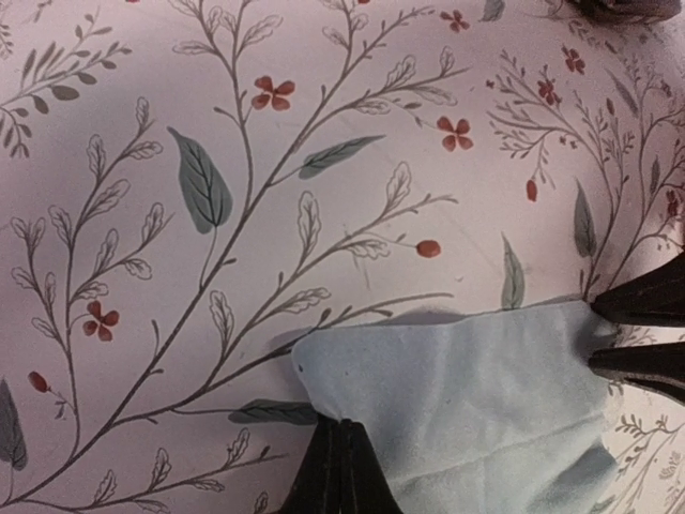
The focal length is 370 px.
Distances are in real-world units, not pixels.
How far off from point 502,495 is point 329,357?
84 millimetres

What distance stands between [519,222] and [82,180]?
0.479 ft

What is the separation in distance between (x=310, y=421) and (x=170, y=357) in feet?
0.146

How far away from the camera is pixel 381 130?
112 mm

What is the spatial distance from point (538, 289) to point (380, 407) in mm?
70

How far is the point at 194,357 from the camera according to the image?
95 mm

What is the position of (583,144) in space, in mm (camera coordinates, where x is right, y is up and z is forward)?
(106, 47, 130)

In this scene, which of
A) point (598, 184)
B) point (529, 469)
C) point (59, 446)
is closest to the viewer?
point (59, 446)

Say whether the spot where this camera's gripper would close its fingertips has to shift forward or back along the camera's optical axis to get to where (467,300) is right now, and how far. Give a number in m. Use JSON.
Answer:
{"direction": "forward", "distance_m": 0.018}

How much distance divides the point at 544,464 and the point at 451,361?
6.4cm

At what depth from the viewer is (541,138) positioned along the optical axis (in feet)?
0.409

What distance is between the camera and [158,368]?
92mm

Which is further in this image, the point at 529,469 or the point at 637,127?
the point at 637,127

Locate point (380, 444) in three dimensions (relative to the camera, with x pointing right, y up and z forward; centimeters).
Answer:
(1.2, -5.7, 9.8)

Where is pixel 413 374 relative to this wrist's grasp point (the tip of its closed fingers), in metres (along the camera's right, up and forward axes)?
(0.022, 0.016, 0.008)

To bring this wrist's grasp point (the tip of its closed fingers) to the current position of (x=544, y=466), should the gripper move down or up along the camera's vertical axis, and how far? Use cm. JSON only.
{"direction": "down", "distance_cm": 2.9}

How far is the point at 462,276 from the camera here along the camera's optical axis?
0.367 feet

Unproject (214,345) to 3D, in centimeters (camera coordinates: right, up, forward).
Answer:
(-3.5, -2.6, 9.6)

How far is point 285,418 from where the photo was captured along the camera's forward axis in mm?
97

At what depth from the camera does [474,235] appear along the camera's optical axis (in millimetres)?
114

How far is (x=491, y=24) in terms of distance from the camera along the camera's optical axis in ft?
0.420

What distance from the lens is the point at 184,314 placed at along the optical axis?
0.095m

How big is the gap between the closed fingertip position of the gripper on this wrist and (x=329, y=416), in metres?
0.007

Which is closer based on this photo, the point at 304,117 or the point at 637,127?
the point at 304,117

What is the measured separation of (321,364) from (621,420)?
0.472 feet

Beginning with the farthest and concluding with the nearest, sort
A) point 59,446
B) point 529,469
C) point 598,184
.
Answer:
point 598,184 > point 529,469 > point 59,446

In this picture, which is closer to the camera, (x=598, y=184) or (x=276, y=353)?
(x=276, y=353)
